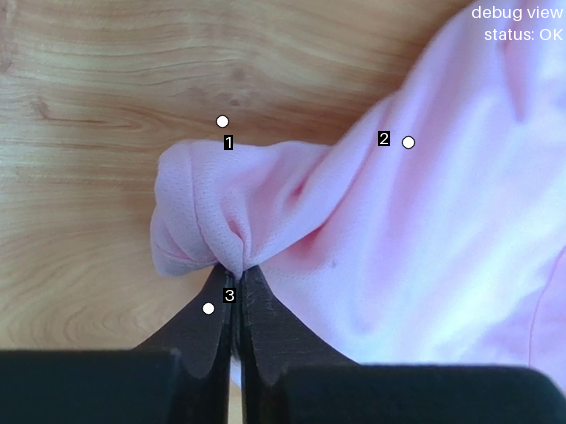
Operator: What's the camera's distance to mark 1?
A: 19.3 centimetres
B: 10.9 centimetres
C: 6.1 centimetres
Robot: A: 19.3 centimetres
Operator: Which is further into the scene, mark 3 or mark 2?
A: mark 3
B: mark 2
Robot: B: mark 2
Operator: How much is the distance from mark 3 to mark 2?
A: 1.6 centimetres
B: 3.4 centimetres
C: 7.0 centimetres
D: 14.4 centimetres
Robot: D: 14.4 centimetres
